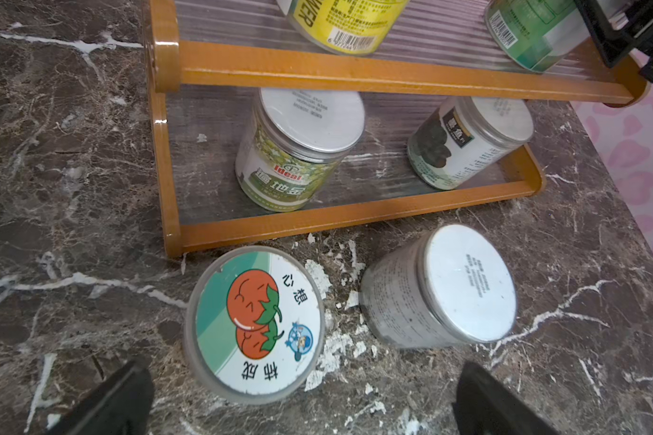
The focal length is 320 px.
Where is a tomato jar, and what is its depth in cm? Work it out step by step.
Pixel: (256, 308)
Edge pixels: (189, 303), (321, 347)
Size in pixels = sqrt((321 - 189)^2 + (347 - 303)^2) = 139 px
Actual size: about 8.1 cm
Depth = focal length * actual size / size in pixels = 320 * 8.1 / 139 = 18.6 cm
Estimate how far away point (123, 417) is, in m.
0.081
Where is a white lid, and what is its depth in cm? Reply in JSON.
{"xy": [467, 274], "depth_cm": 23.9}
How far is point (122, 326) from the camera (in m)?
0.233
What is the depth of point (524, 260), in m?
0.414
